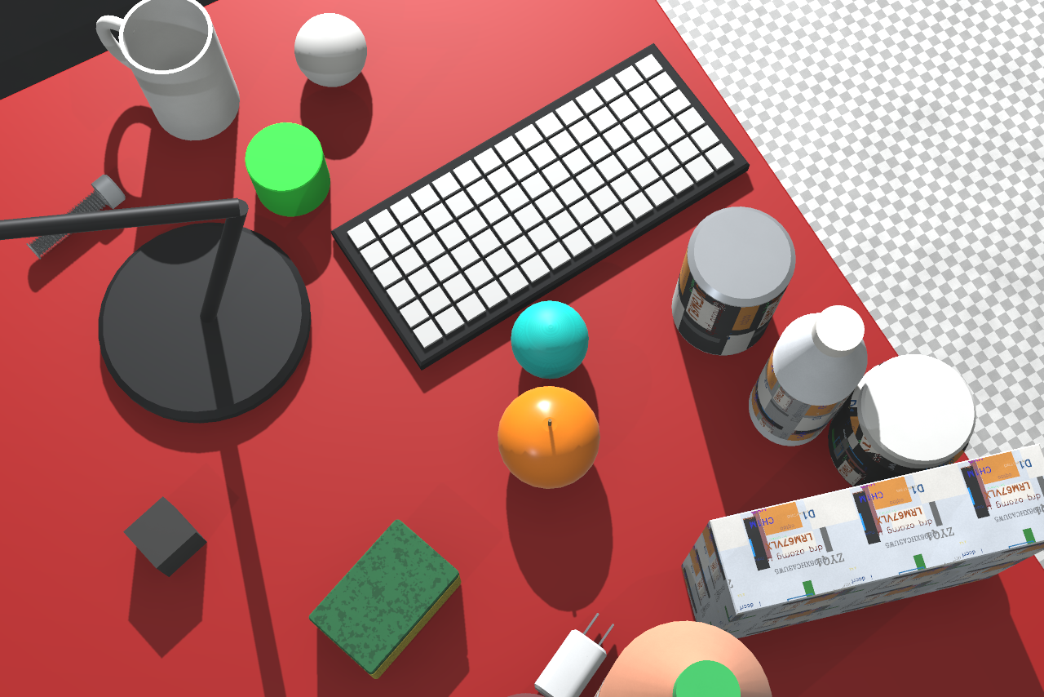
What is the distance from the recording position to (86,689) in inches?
36.76

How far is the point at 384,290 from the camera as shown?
101.6 cm

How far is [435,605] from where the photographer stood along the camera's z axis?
929 mm

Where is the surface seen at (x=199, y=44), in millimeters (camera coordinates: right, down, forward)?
(-252, -237, 1058)

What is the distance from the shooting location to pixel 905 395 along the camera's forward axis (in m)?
0.903

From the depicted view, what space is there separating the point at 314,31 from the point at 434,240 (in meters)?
0.187

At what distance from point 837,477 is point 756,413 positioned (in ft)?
0.248

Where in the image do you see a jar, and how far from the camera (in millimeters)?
(902, 420), 897 millimeters

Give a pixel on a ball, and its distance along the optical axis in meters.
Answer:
(550, 339), 0.959 meters

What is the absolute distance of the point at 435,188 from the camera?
104.1 centimetres

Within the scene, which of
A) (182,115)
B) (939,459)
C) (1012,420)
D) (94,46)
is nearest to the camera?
(939,459)

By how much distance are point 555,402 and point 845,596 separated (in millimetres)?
232

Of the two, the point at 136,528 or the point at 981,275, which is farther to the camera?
the point at 981,275

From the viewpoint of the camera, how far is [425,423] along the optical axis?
39.22 inches

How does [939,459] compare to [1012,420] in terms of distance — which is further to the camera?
[1012,420]

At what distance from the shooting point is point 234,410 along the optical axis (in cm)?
98.4

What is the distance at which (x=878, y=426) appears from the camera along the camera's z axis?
0.896 m

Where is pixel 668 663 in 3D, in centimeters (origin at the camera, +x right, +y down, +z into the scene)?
(7.3, 15.6, 67.2)

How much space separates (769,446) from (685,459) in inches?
2.47
